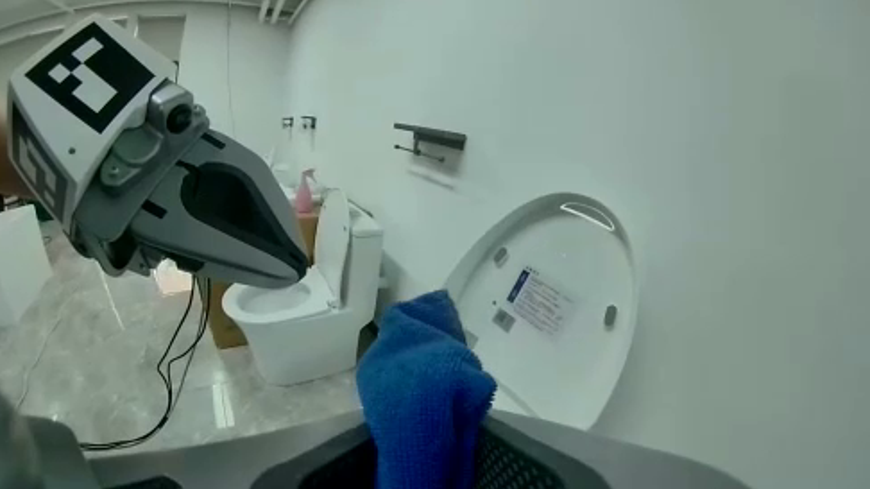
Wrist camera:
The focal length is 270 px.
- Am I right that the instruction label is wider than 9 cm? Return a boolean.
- True
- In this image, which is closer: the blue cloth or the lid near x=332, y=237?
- The blue cloth
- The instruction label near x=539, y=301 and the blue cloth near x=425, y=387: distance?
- Approx. 54.4 cm
